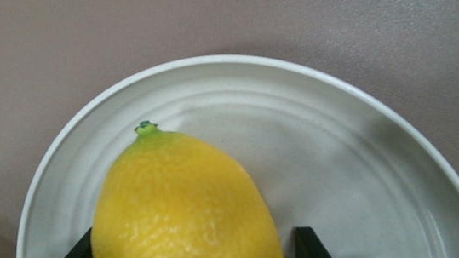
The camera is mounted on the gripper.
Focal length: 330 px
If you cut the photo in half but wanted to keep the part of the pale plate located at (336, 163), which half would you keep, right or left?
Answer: right
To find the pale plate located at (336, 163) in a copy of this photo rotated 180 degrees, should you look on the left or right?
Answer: left
